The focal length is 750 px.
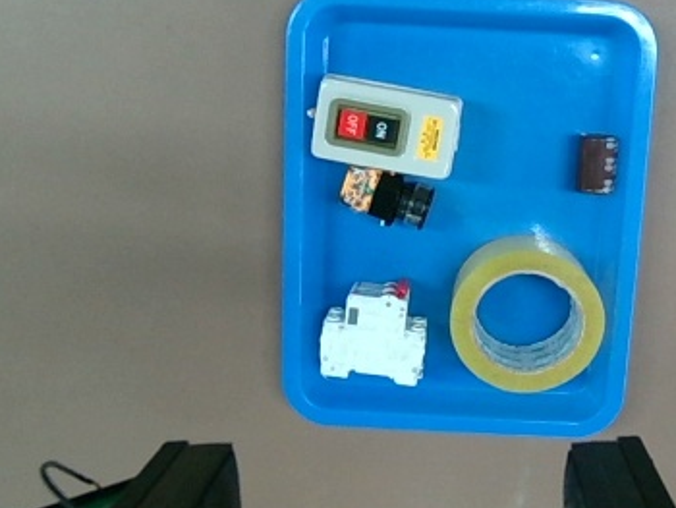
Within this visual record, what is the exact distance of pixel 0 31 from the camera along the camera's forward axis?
0.595 m

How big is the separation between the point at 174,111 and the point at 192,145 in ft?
0.096

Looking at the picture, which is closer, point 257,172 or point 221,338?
point 257,172

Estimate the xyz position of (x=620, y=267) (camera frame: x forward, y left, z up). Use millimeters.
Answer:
(539, -211, -11)

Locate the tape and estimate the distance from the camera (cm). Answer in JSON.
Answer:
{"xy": [535, 377], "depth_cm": 55.1}

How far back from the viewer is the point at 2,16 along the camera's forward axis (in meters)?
0.591

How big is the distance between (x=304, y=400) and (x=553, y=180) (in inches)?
10.11

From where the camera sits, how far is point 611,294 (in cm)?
55.1

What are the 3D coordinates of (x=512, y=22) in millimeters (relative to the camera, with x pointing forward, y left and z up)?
(523, -126, 169)

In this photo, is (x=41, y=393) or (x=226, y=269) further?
(x=41, y=393)

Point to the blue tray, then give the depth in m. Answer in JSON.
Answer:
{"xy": [464, 410], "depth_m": 0.593}

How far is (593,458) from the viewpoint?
160 mm

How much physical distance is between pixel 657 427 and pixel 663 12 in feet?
1.092

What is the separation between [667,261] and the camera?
22.01 inches

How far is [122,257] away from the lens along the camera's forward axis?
0.626 m

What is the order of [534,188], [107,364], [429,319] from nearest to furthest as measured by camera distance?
[534,188], [429,319], [107,364]

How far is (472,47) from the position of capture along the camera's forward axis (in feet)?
1.777

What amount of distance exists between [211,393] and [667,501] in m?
0.534

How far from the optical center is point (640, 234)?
0.529m
